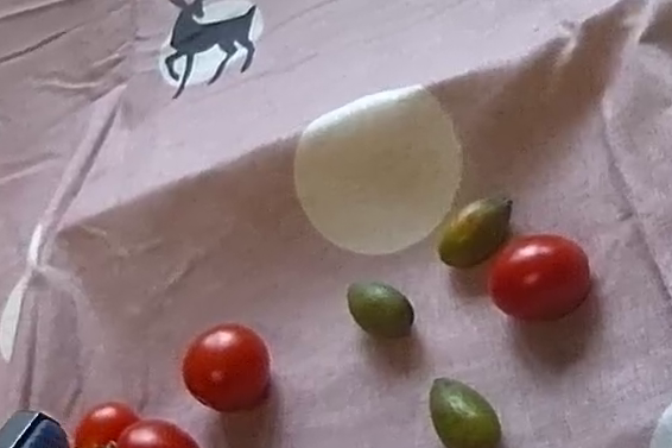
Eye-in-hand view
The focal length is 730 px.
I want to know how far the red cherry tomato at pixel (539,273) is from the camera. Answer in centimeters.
22.0 cm
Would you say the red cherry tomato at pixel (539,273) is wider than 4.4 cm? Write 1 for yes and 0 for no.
0
